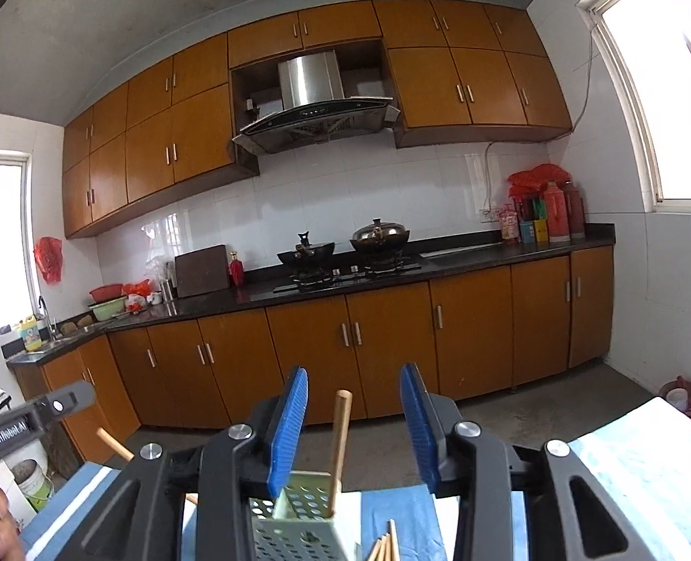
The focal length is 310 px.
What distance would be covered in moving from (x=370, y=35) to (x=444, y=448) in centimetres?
187.1

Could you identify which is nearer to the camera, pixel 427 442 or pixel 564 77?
pixel 427 442

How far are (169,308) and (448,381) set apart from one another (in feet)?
5.262

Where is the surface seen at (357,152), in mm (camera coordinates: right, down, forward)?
(71, -783, 1757)

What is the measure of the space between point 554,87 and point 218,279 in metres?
2.455

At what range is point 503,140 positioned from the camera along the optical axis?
162.7 cm

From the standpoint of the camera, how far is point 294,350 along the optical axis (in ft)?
4.480

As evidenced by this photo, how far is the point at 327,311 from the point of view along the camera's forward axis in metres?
1.330

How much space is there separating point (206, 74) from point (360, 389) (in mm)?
1952

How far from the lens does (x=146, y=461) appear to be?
0.060 metres

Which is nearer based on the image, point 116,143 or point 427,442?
point 427,442

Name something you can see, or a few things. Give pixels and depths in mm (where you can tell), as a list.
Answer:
- blue-and-white striped cloth (628, 494)
- pale green perforated utensil holder (301, 544): 202 mm

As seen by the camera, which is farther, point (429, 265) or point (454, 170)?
point (454, 170)

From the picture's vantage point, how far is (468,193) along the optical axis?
1.749m

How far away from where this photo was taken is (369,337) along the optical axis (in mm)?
1340

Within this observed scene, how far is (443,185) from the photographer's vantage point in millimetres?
1753

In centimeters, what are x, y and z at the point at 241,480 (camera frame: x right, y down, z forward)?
(-2.7, 5.1, 6.3)

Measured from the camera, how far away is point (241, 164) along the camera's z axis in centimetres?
152.8
